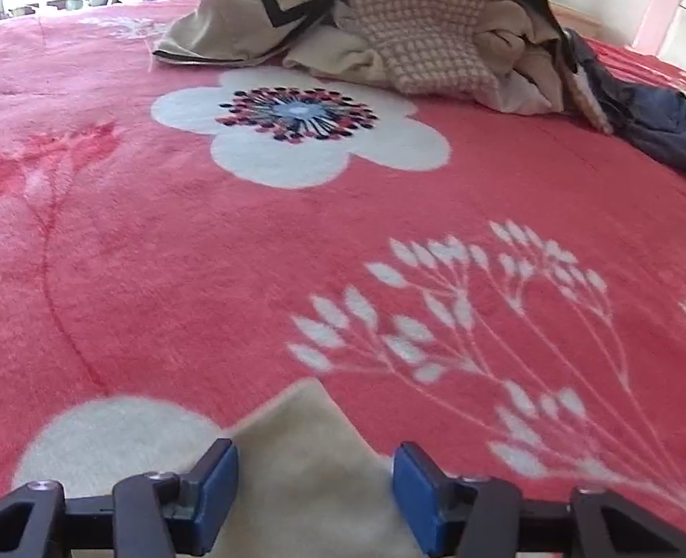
Camera distance of the red flowered bed seen at 168,238?
Answer: 26.6cm
Give a pixel on a beige garment, and its distance along the optical axis in centimeters.
Answer: 310,482, 15.3cm
